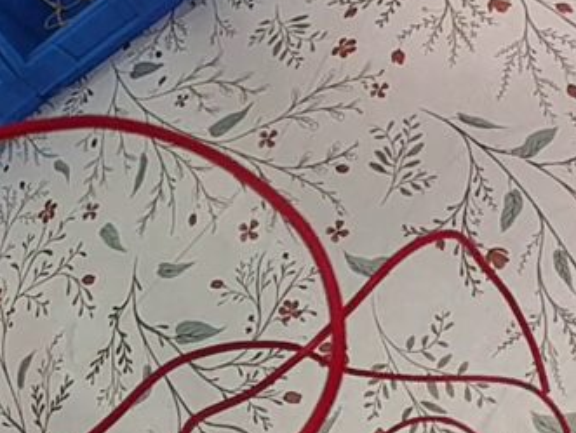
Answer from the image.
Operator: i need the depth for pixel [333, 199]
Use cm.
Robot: 33.1 centimeters
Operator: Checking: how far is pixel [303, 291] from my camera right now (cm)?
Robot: 31.4 centimeters
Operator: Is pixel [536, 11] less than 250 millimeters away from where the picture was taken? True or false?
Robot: False
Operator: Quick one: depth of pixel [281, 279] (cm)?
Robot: 32.2 centimeters
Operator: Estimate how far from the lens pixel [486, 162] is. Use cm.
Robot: 30.3 centimeters
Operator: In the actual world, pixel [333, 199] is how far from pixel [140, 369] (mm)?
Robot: 148 millimeters
